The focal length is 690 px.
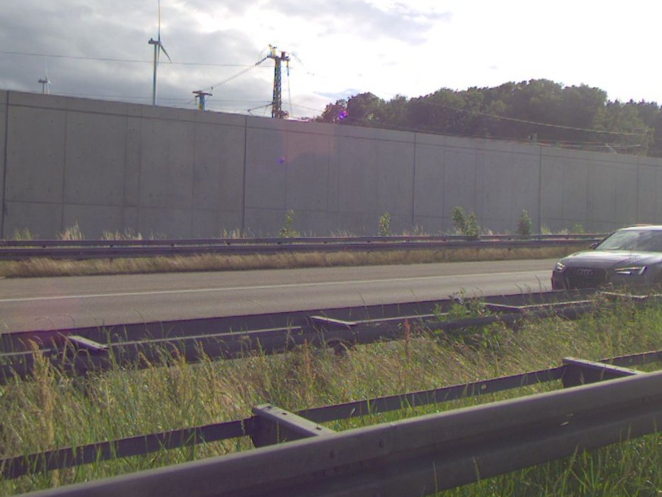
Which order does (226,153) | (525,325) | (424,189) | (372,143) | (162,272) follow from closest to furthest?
(525,325) < (162,272) < (226,153) < (372,143) < (424,189)

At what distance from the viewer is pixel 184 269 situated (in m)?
18.3

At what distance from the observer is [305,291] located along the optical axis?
1335cm

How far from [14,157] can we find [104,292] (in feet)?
41.9

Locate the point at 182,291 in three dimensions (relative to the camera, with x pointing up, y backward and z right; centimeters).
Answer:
(-81, -1306, -288)

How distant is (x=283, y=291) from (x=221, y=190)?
1559 centimetres

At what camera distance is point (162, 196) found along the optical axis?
1041 inches

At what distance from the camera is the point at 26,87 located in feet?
74.5

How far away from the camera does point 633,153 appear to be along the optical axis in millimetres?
48223

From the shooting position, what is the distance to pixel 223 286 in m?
14.0

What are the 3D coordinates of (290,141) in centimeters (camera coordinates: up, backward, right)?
(456, -3030, -180)

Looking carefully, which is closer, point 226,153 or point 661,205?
point 226,153

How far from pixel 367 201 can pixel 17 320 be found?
25.4 metres

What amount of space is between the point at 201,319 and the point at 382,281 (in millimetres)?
7198

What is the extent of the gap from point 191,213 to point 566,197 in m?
25.4

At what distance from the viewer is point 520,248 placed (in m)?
30.3

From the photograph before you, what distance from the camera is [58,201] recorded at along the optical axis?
77.9 feet

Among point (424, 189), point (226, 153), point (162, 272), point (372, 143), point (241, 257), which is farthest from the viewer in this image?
point (424, 189)

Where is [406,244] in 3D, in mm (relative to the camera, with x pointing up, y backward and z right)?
(178, -27316, 2816)

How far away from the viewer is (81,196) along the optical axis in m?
24.2

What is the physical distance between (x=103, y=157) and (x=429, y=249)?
12.8 m

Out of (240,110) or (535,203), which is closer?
(240,110)

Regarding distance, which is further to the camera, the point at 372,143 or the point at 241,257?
the point at 372,143
